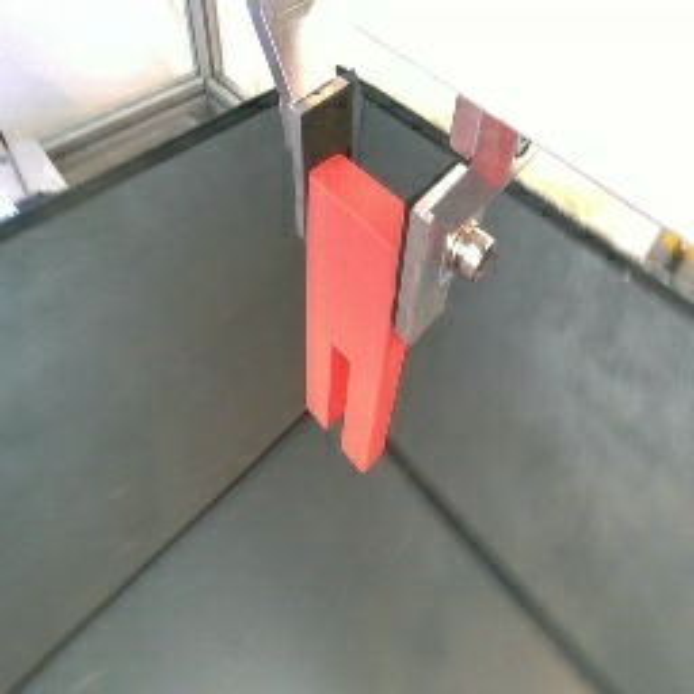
From the lens, the spot at (210, 424) is about 36.8 cm away.
From the look of it, the spot at (188, 405) is 35.8 cm from the camera.
The spot at (210, 424) lies at a distance from the spot at (172, 426) of about 3.1 cm.
From the lens, the spot at (79, 172) is about 71.2 cm away.
